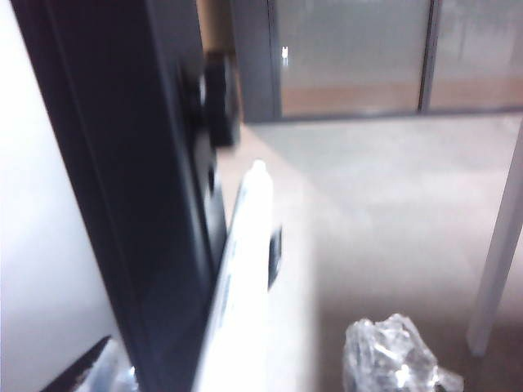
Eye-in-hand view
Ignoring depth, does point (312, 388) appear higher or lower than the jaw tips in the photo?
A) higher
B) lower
B)
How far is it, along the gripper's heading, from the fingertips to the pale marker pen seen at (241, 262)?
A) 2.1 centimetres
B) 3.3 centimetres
A)
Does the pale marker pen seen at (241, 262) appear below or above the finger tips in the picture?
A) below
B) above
B)
